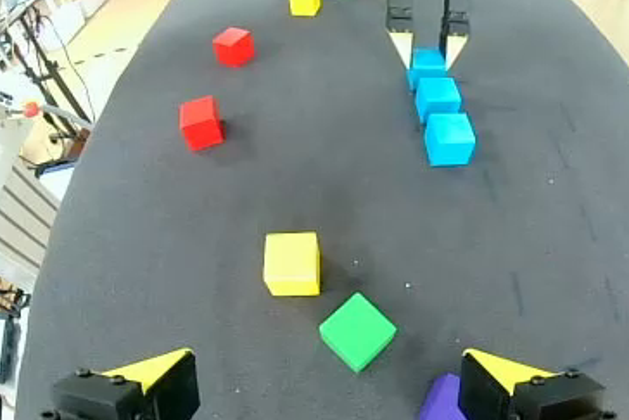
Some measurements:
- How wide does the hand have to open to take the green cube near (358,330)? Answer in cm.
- 3.2 cm
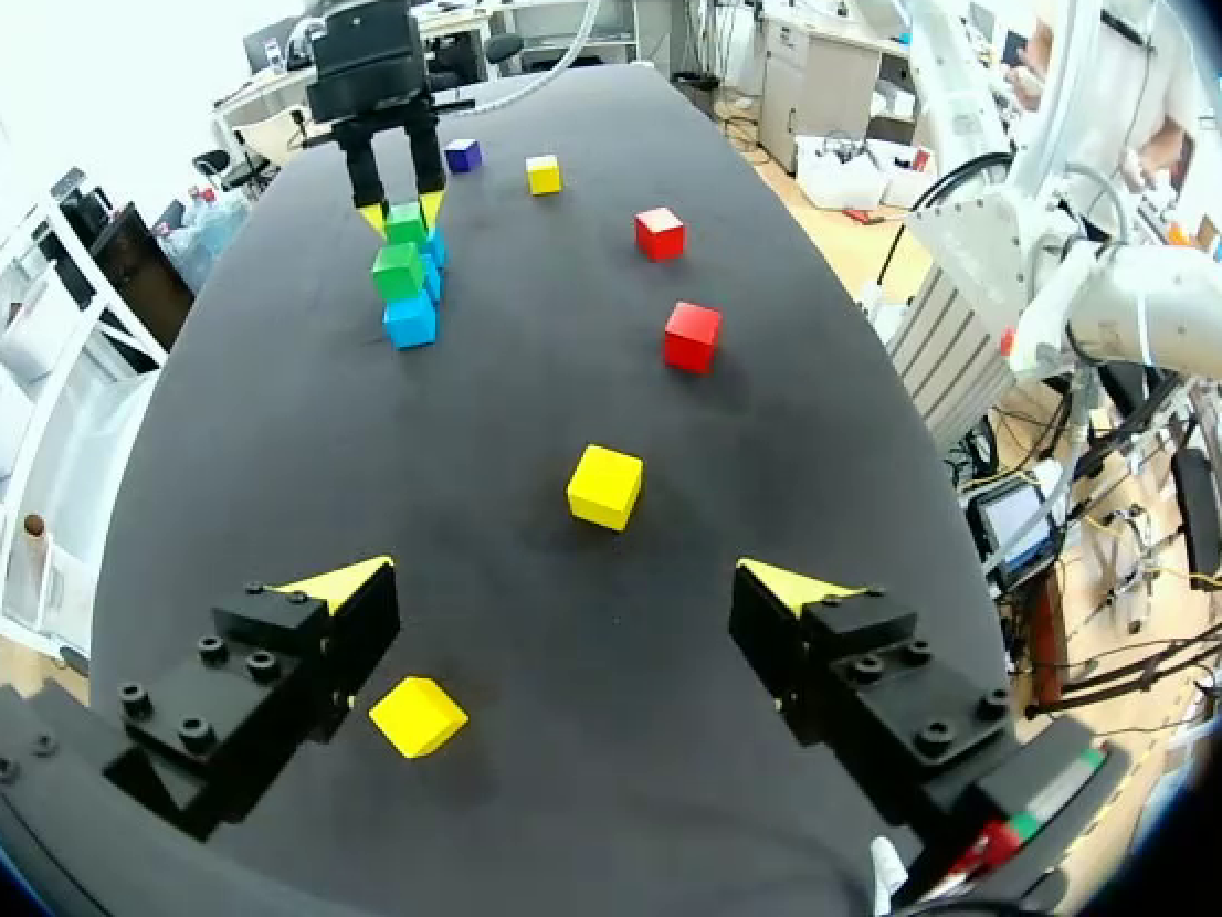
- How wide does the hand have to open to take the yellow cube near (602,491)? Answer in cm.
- 3.2 cm
